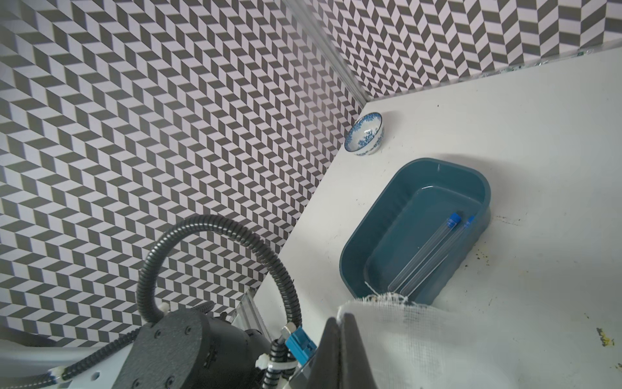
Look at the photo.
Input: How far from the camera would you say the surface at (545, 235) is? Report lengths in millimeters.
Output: ~269 mm
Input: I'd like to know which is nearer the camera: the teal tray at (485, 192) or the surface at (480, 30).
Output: the teal tray at (485, 192)
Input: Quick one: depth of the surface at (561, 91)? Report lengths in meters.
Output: ~0.34 m
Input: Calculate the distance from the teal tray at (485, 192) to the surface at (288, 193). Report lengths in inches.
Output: ~20 in
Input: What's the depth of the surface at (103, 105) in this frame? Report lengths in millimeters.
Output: ~434 mm
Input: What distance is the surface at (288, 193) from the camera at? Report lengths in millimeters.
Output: ~688 mm
